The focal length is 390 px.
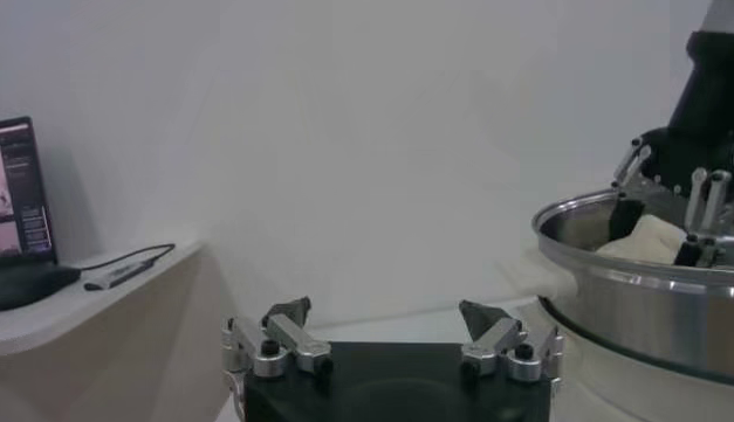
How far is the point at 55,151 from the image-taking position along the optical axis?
700 mm

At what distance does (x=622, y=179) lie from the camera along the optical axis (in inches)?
13.46

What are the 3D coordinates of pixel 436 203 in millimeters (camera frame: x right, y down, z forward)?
(121, -12, 673)

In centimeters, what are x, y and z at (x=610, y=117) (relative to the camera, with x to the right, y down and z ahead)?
(40.5, -15.6, 63.1)

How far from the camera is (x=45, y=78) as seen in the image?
679 millimetres

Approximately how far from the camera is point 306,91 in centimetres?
65.2

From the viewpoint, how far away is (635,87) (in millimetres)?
620

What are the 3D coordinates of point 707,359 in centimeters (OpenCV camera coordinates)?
(21.3, 9.3, 23.6)

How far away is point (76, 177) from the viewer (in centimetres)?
70.6

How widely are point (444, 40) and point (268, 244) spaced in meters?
0.465

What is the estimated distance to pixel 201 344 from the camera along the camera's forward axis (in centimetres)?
75.4

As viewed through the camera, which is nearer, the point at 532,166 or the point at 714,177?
the point at 714,177

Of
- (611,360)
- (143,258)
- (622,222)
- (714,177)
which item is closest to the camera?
(714,177)

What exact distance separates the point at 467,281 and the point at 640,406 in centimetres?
41.3

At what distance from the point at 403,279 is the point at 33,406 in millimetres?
827

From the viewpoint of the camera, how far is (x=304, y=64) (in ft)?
2.115

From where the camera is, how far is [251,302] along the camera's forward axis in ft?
2.395

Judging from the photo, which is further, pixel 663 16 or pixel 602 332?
pixel 663 16

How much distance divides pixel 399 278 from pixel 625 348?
1.465 ft

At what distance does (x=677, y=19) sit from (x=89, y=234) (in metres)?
1.079

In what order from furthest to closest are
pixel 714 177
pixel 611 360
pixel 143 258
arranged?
pixel 143 258, pixel 611 360, pixel 714 177

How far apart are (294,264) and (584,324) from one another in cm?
50.8

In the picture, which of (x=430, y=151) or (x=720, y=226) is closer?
(x=720, y=226)
